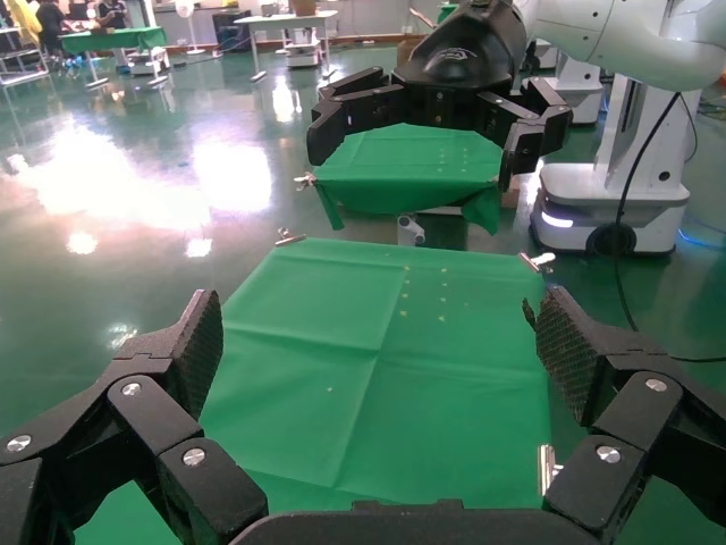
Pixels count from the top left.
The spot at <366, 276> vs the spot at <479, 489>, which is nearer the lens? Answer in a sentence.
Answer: Of the two, the spot at <366, 276> and the spot at <479, 489>, the one nearest the camera is the spot at <479, 489>.
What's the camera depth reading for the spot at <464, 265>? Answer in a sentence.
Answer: The camera sees the spot at <464, 265> at a depth of 1067 mm.
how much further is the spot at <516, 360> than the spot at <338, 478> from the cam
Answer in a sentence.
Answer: The range offset of the spot at <516, 360> beyond the spot at <338, 478> is 204 mm.
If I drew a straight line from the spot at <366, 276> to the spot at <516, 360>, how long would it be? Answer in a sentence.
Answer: The estimated distance from the spot at <516, 360> to the spot at <366, 276> is 341 mm.
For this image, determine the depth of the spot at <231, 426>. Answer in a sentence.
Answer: The camera sees the spot at <231, 426> at a depth of 682 mm.
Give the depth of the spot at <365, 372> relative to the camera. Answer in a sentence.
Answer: In camera coordinates, the spot at <365, 372> has a depth of 785 mm.
